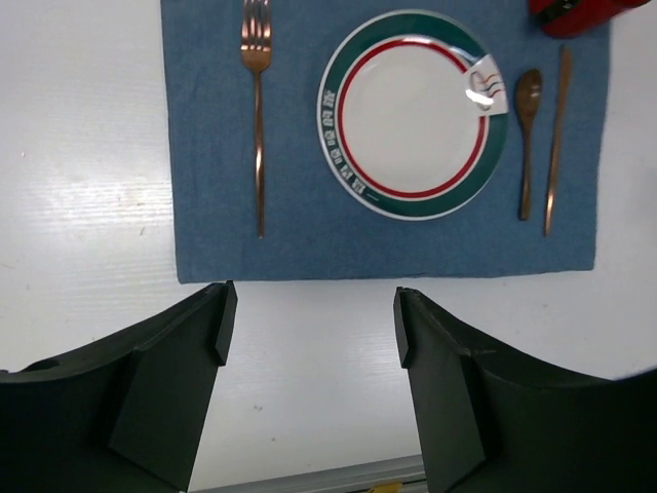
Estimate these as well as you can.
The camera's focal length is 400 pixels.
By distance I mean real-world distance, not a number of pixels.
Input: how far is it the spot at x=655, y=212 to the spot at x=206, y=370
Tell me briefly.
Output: Somewhere around 58.8 centimeters.
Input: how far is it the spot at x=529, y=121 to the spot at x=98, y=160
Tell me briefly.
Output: Somewhere around 43.6 centimeters.
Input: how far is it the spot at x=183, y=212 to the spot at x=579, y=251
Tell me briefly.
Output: Somewhere around 44.0 centimeters.
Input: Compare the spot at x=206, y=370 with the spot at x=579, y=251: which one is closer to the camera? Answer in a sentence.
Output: The spot at x=206, y=370 is nearer the lens.
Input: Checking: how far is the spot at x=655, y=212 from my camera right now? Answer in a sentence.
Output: Its depth is about 49.9 centimeters.
